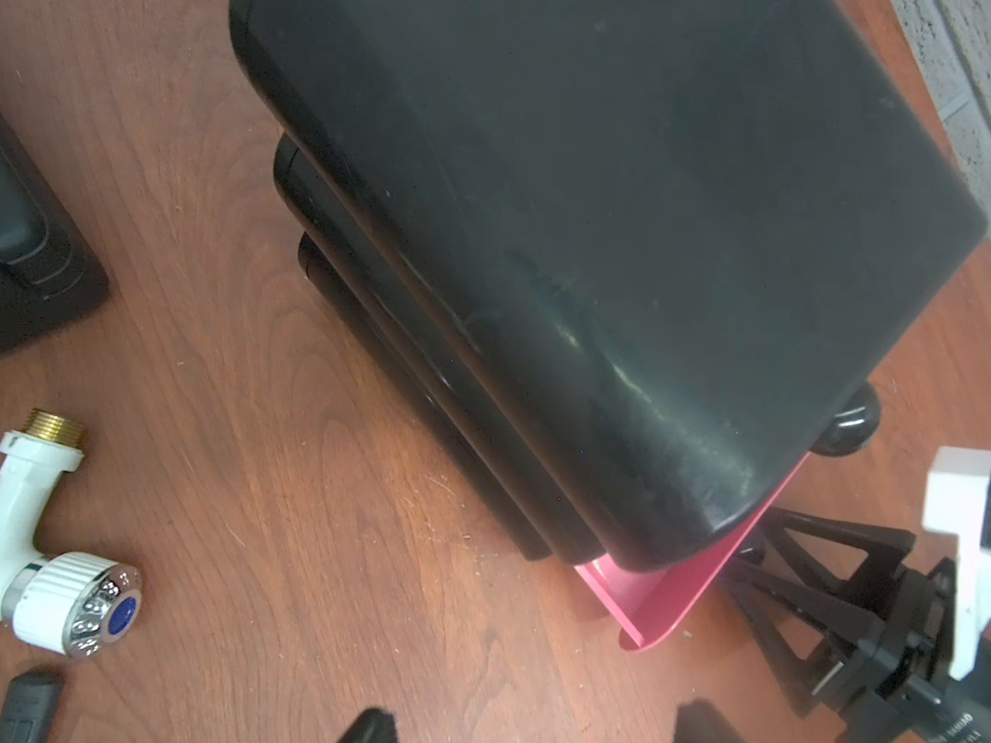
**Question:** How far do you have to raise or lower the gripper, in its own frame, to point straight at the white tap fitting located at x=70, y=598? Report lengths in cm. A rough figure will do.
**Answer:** 6 down

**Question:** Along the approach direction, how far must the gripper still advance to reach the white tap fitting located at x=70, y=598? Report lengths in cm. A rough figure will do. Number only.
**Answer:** 9

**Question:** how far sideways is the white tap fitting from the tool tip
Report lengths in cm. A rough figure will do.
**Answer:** 19 left

